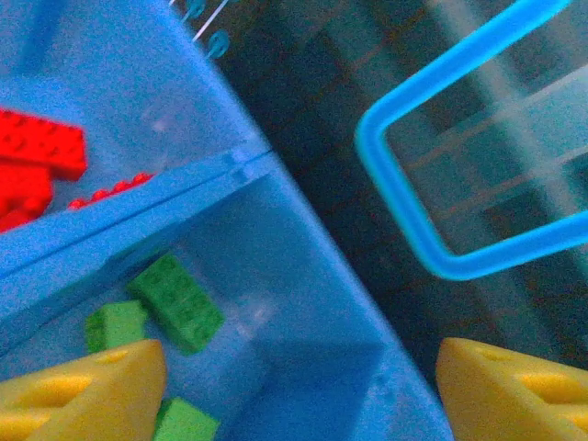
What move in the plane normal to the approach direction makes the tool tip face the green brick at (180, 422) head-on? 6.4 cm to the left / 11.0 cm down
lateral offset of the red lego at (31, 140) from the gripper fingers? 15.8 cm to the left
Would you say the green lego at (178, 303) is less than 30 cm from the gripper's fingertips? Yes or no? Yes
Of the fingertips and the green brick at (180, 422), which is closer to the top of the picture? The fingertips
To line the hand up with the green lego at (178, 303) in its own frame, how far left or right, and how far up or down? 7.8 cm to the left / 7.8 cm down
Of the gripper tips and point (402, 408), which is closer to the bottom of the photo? Point (402, 408)
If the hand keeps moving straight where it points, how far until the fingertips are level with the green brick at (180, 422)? 5.8 cm
